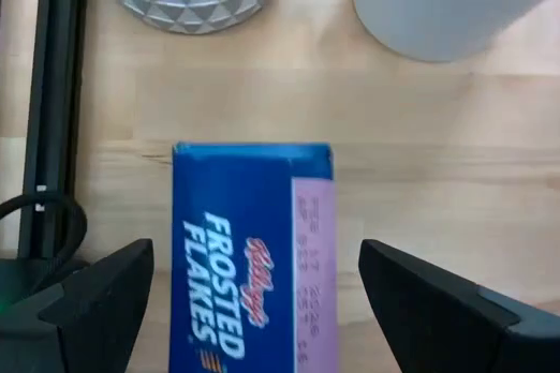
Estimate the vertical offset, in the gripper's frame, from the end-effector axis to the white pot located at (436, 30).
77 mm up.
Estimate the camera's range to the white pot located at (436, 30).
Around 194 mm.
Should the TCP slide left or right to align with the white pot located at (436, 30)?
Right.
